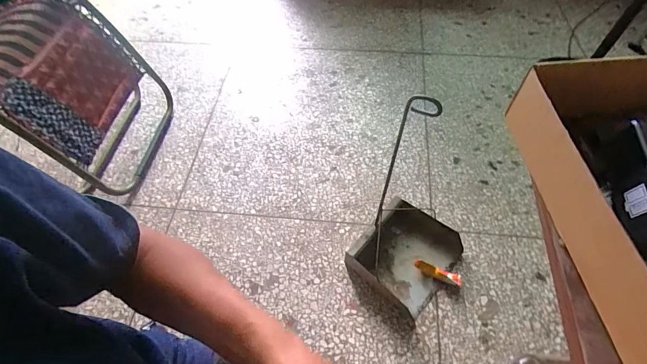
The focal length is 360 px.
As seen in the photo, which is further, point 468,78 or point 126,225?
point 468,78

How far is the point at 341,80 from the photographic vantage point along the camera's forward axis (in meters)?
1.584

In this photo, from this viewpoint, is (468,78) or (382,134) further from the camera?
(468,78)

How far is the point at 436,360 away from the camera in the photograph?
36.16 inches

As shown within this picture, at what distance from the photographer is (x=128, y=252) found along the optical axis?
34.6 cm

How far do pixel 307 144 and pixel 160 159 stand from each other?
534 mm

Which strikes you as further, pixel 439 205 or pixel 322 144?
pixel 322 144

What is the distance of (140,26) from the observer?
68.97 inches

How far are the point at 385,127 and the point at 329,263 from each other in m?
0.603

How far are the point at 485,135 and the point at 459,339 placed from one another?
30.87 inches

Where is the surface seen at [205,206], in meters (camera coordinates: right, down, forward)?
(-0.391, 0.081, 1.191)

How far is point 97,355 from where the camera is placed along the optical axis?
11.93 inches

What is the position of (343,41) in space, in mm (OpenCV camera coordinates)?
(95, -679, 1732)

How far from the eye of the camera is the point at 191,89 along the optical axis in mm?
1495

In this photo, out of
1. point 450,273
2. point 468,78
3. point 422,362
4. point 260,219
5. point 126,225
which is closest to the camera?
point 126,225

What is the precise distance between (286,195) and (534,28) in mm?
1485

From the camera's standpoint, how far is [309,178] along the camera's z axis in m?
1.272

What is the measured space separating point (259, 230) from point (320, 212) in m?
0.206

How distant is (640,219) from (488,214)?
33.86 inches

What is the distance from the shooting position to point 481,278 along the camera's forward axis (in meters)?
1.048

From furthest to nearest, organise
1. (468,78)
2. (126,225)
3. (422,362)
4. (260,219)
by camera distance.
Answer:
(468,78)
(260,219)
(422,362)
(126,225)

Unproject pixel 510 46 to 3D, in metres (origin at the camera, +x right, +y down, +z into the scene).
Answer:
(0.842, -0.611, 1.613)

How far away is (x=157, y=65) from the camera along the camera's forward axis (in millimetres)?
1599
